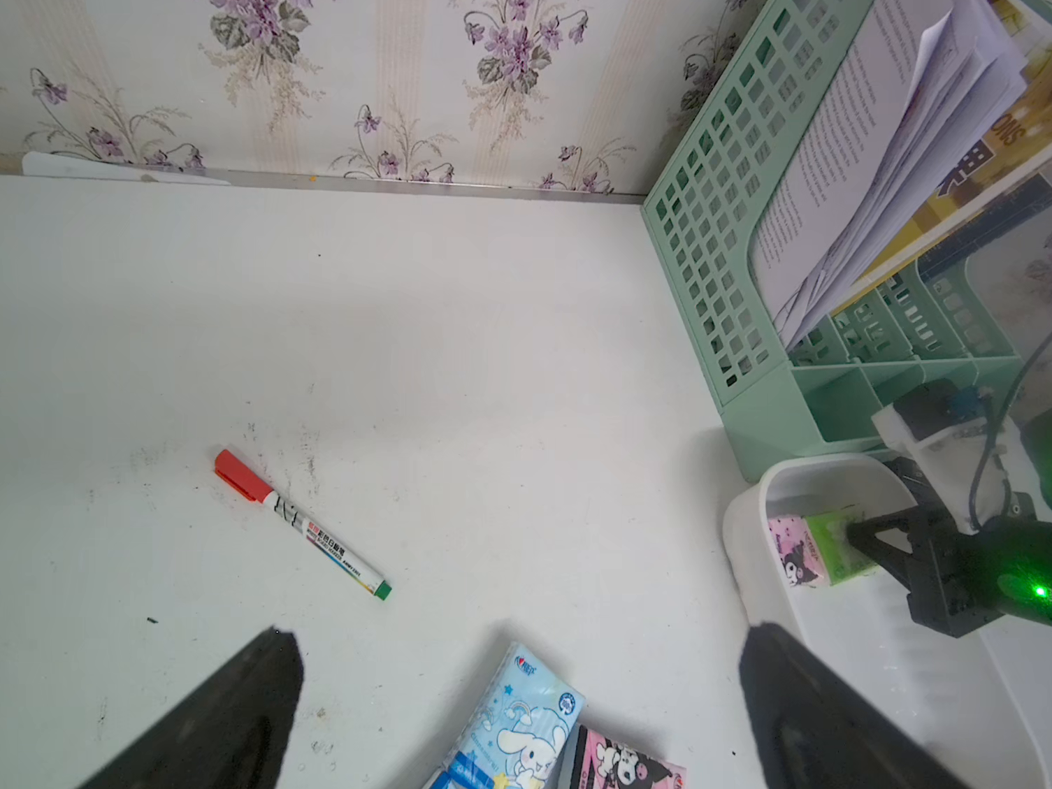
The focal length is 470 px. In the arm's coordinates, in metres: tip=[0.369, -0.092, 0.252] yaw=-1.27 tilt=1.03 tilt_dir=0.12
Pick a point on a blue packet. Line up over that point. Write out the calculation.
Blue packet: at (526, 730)
Spot straight below the gripper: (415, 668)
Gap right in the picture ~ 0.065 m
Gap up in the picture ~ -0.031 m
Picture right, in the arm's axes = (cos(yaw), sin(yaw)) = (cos(-1.27), sin(-1.27)) = (0.296, -0.955)
Picture up, in the arm's axes = (-sin(yaw), cos(yaw)) = (0.955, 0.296)
Move = gap right * picture right + gap up * picture up = 0.065 * (0.296, -0.955) + (-0.031) * (0.955, 0.296) = (-0.010, -0.071) m
Target = tip + move = (0.369, -0.092) + (-0.010, -0.071) = (0.359, -0.163) m
Length of the move = sqrt((-0.010)**2 + (-0.071)**2) = 0.072 m
Lined up before moving (within 0.02 m)? 0.072 >= 0.02, so no
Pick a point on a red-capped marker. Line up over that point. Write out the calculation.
Red-capped marker: at (300, 523)
Spot straight below the gripper: (415, 668)
Gap right in the picture ~ -0.084 m
Gap up in the picture ~ 0.077 m
Picture right, in the arm's axes = (cos(yaw), sin(yaw)) = (cos(-1.27), sin(-1.27)) = (0.296, -0.955)
Picture up, in the arm's axes = (-sin(yaw), cos(yaw)) = (0.955, 0.296)
Move = gap right * picture right + gap up * picture up = -0.084 * (0.296, -0.955) + 0.077 * (0.955, 0.296) = (0.049, 0.103) m
Target = tip + move = (0.369, -0.092) + (0.049, 0.103) = (0.418, 0.011) m
Length of the move = sqrt(0.049**2 + 0.103**2) = 0.114 m
Lined up before moving (within 0.02 m)? 0.114 >= 0.02, so no
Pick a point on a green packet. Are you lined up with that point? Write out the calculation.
Green packet: at (838, 549)
Spot straight below the gripper: (415, 668)
Gap right in the picture ~ 0.332 m
Gap up in the picture ~ 0.079 m
Picture right, in the arm's axes = (cos(yaw), sin(yaw)) = (cos(-1.27), sin(-1.27)) = (0.296, -0.955)
Picture up, in the arm's axes = (-sin(yaw), cos(yaw)) = (0.955, 0.296)
Move = gap right * picture right + gap up * picture up = 0.332 * (0.296, -0.955) + 0.079 * (0.955, 0.296) = (0.174, -0.294) m
Target = tip + move = (0.369, -0.092) + (0.174, -0.294) = (0.543, -0.386) m
Length of the move = sqrt(0.174**2 + (-0.294)**2) = 0.342 m
Lined up (within 0.02 m)? 0.342 >= 0.02, so no
